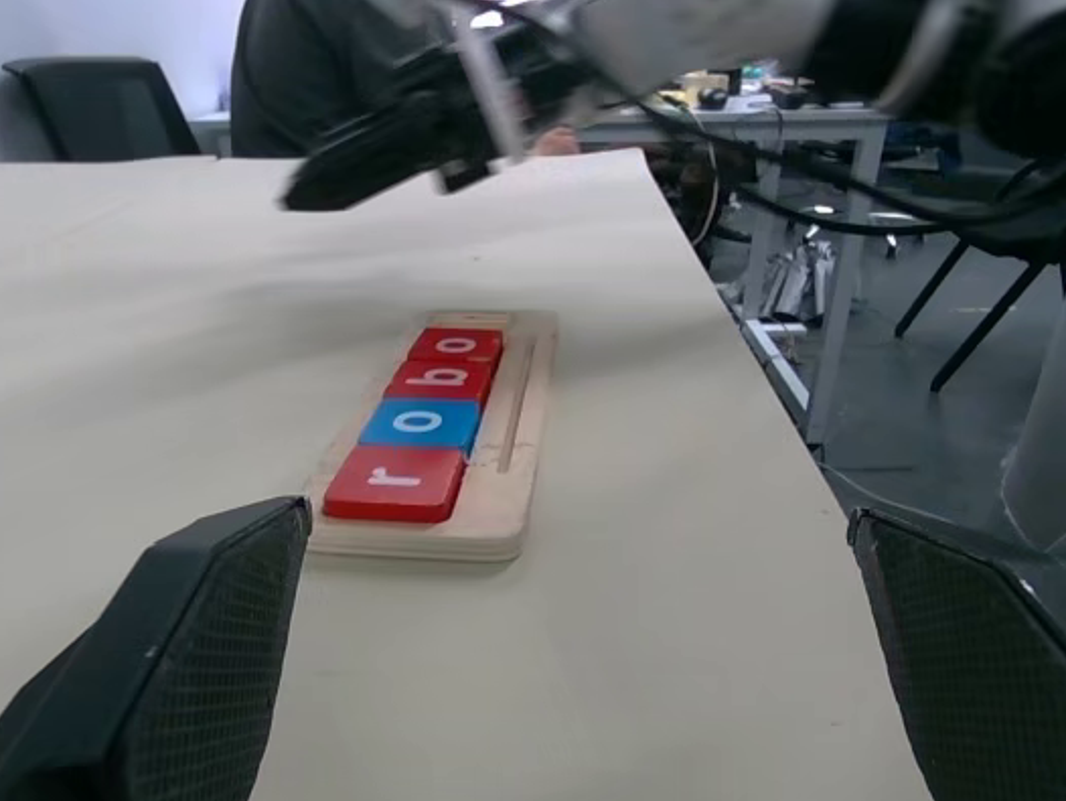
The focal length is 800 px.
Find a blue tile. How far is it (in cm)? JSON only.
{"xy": [404, 422], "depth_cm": 22.9}
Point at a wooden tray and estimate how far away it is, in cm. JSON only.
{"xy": [485, 530], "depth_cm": 18.9}
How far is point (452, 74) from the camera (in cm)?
30.4
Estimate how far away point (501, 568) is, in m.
0.19
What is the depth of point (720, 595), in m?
0.18
